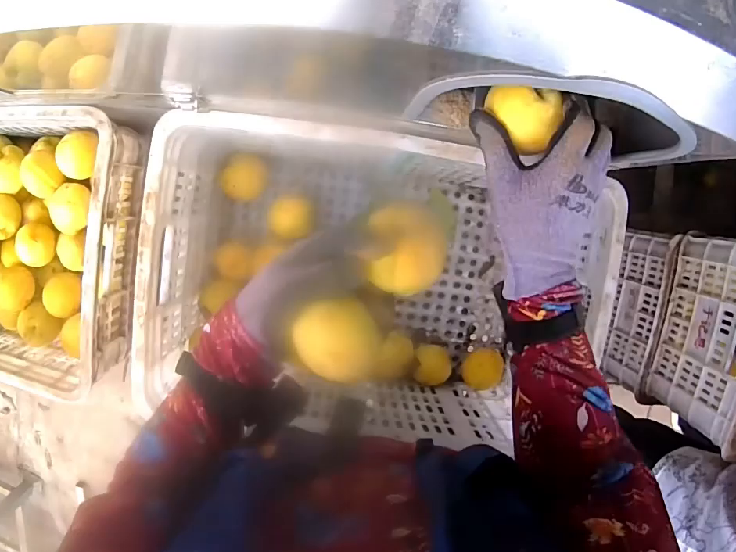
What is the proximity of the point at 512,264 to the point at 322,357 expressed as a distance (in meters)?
0.157

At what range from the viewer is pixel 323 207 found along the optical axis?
747mm

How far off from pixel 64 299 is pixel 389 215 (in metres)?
0.520

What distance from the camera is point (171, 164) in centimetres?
50.0

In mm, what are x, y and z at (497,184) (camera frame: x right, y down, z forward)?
(98, -68, 349)

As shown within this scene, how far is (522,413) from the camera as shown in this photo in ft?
1.194

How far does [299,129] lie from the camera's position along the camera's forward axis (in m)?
0.481

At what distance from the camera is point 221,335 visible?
0.361 m

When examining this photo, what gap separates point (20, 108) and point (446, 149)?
19.82 inches

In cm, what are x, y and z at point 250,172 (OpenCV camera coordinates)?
(-17.9, -15.9, 71.0)

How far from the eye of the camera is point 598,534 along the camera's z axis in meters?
0.271

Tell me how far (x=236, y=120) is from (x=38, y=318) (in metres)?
0.427

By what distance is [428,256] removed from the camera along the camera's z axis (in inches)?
13.44

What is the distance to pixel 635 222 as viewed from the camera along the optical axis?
1122 millimetres

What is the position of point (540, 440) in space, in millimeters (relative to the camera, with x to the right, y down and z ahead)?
(136, 128, 343)

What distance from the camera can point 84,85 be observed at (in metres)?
0.499

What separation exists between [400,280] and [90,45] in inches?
21.33
